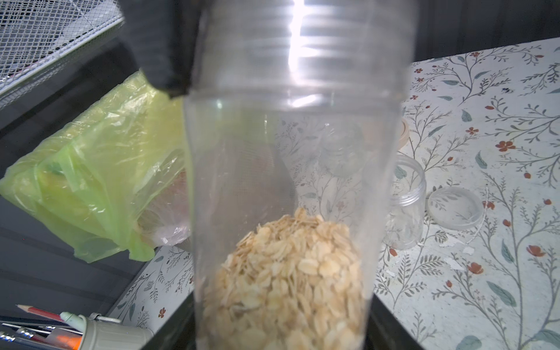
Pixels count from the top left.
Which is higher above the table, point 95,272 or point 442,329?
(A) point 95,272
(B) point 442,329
A
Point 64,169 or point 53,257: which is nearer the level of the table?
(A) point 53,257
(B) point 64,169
A
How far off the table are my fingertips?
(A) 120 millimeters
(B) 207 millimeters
B
